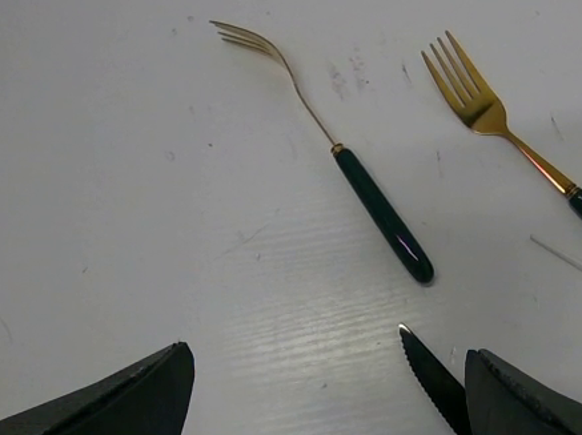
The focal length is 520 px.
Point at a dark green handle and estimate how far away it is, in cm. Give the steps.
Position in the image: (406, 246)
Edges: (336, 147), (430, 281)
Size in the image = sqrt((430 - 336)**2 + (281 - 147)**2) = 164 px
Real size ~ 8.8 cm
Distance = focal length * real size / size in the image = 520 * 8.8 / 164 = 27.9 cm
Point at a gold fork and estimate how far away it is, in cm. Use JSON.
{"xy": [465, 89], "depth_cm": 28.4}
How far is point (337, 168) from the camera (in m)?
0.287
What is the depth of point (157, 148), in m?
0.302
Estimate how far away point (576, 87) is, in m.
0.278
